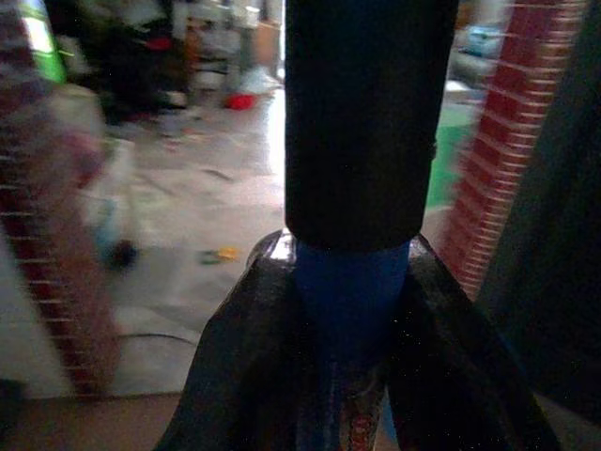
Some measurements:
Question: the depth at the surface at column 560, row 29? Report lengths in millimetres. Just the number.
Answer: 606

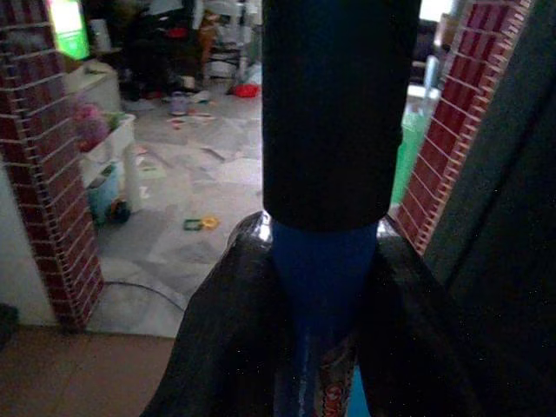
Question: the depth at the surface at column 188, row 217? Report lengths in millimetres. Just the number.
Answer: 1411

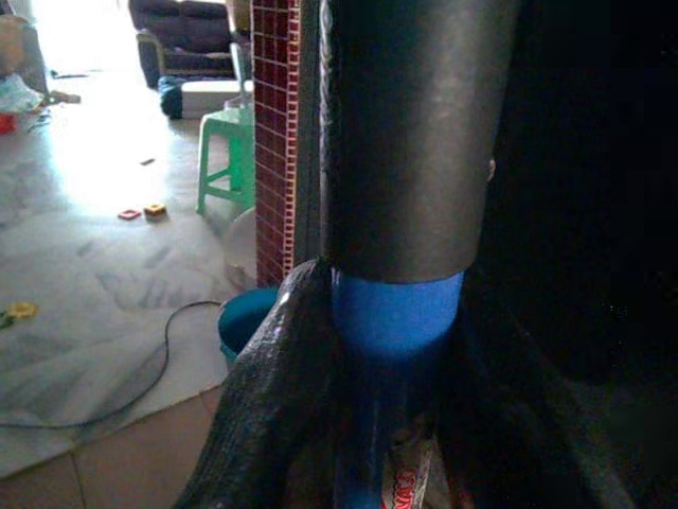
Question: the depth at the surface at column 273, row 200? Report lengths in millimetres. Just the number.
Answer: 1013

